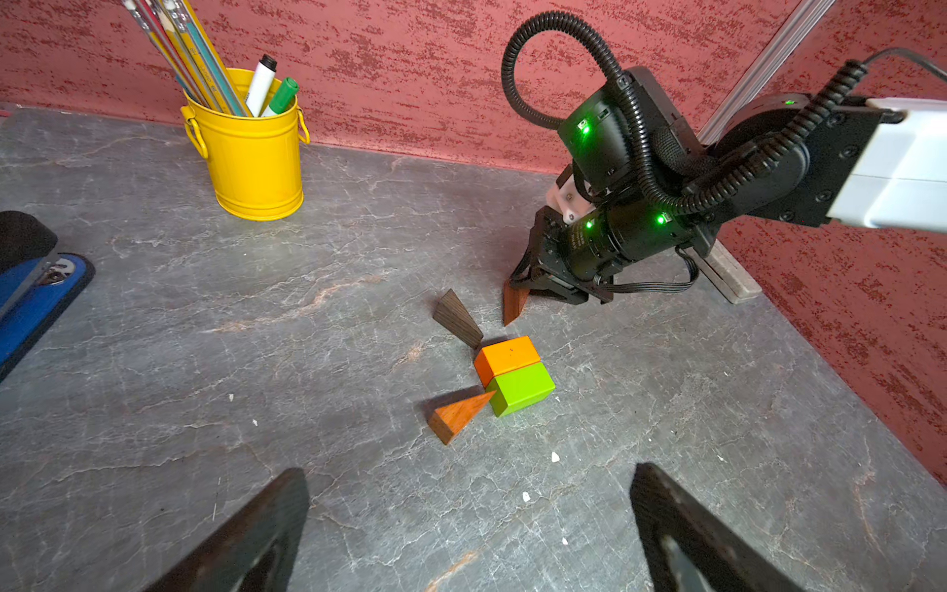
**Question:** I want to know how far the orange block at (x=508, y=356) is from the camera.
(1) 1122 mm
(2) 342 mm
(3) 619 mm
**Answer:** (2)

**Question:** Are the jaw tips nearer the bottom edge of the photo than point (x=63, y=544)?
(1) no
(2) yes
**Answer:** (1)

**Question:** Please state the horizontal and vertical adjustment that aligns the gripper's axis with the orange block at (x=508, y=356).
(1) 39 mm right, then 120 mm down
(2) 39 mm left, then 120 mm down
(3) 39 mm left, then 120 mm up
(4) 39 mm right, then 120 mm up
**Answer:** (1)

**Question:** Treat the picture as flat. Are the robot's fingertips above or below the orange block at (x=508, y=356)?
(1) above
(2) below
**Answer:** (2)

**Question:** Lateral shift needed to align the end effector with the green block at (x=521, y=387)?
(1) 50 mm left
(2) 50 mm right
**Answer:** (2)

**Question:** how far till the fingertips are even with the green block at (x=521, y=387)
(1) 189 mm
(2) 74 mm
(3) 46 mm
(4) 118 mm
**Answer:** (1)

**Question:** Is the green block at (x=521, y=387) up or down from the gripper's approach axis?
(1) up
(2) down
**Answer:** (2)

